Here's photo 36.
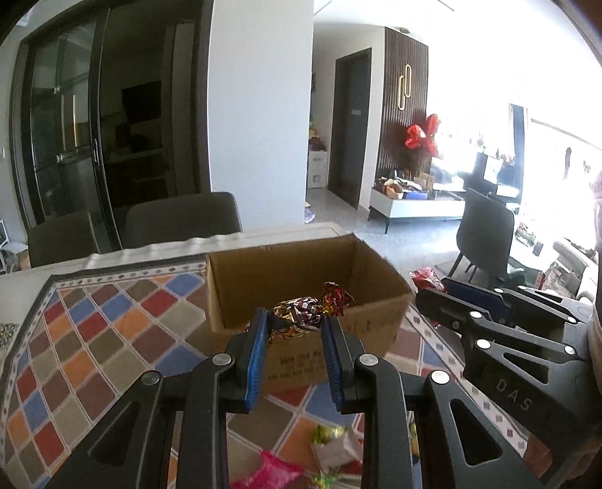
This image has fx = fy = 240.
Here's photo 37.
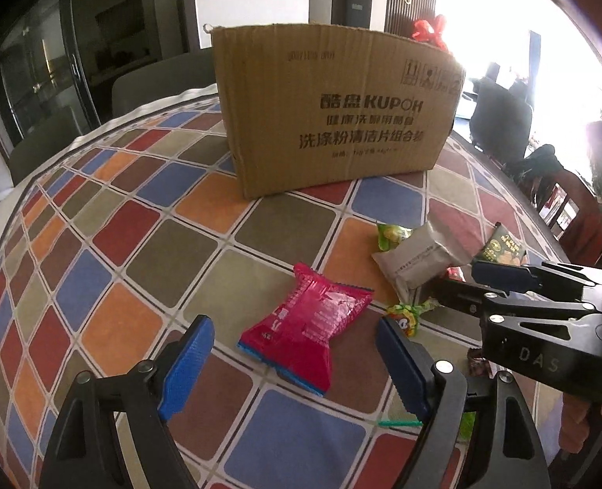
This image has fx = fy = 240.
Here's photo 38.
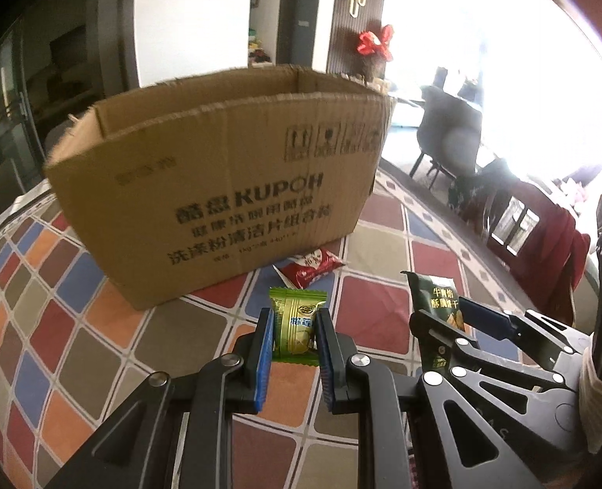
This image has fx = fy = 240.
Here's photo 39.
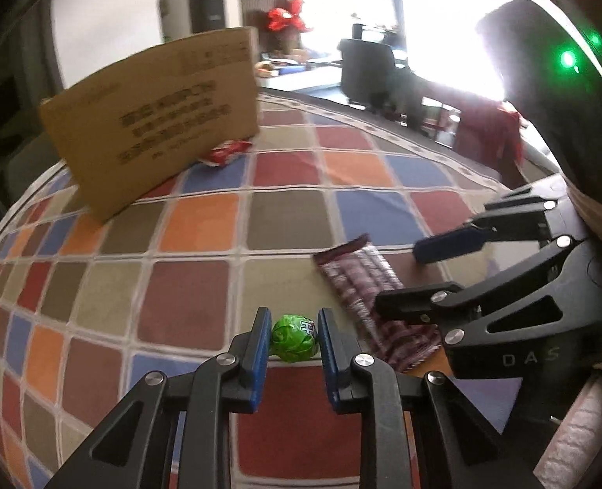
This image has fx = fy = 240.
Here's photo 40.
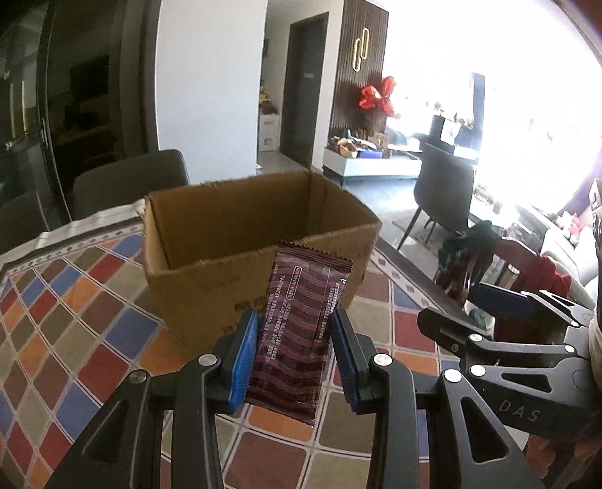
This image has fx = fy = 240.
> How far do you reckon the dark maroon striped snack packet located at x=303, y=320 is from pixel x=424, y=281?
Measured in 3D, the distance from the dark maroon striped snack packet located at x=303, y=320 to pixel x=424, y=281 is 1.2 ft.
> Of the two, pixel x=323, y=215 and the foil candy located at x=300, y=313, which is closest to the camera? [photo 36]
Checking pixel x=323, y=215 against the foil candy located at x=300, y=313, the one with less depth is the foil candy located at x=300, y=313.
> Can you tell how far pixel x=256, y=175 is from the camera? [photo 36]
Looking through the camera, pixel x=256, y=175 is about 4.5 ft away.
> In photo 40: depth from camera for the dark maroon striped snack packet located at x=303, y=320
Judging by eye, the dark maroon striped snack packet located at x=303, y=320 is 0.4 ft from the camera.
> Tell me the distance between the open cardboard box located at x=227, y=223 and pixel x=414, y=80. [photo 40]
Measured point to point, the open cardboard box located at x=227, y=223 and pixel x=414, y=80 are 11.3 ft apart.
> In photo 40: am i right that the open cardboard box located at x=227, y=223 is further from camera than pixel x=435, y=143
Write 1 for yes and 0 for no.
0
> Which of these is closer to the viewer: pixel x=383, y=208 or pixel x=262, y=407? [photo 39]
Comparing pixel x=383, y=208 and pixel x=262, y=407, the smaller distance from the camera belongs to pixel x=262, y=407.
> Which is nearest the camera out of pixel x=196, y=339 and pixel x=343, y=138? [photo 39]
Weighing pixel x=196, y=339 against pixel x=343, y=138 for camera distance, the nearer is pixel x=196, y=339.
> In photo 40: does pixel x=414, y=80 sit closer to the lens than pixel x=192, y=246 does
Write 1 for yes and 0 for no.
0
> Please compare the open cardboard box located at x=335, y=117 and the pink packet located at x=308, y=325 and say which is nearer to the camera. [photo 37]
Of the open cardboard box located at x=335, y=117 and the pink packet located at x=308, y=325, the shallower in depth is the pink packet.
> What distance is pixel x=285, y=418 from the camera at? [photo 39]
The estimated depth of pixel x=285, y=418 from the camera is 0.3 ft.
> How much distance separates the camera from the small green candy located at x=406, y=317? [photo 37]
The distance between the lens and the small green candy located at x=406, y=317 is 0.4 ft.
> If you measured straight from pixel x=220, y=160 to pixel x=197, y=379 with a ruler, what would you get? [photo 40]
Between pixel x=220, y=160 and pixel x=197, y=379, the distance is 4.7 ft.
